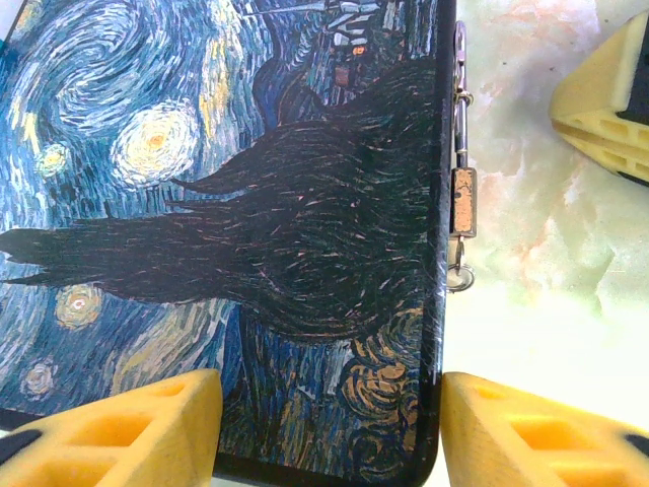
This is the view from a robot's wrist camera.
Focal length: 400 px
Please determine how far apart the point at (198, 186) and the point at (302, 366) are. I need it in centimetres. Digits only. 5.9
Please determine how far apart the point at (533, 301) and the point at (246, 175) are. I need it in centimetres. Digits only. 13.0
Please determine how far apart the point at (397, 32) and the point at (176, 289) are. I need it in centimetres. Digits only. 9.6
Which is the more faraway one, the point at (533, 301) or the point at (67, 372)? point at (533, 301)
Please tell me the depth of the point at (302, 366) as seen from the camera. I need it in centimetres. Digits only. 9.2
Is the point at (198, 186) nearer than 7 cm to the camera or not? True or false? false
Give the depth of the point at (246, 175) relative to the camera. I need it in centimetres. Digits only. 11.2
Compute the depth of the point at (176, 289) in camera coordinates. I need it in centimetres. Digits only. 10.6
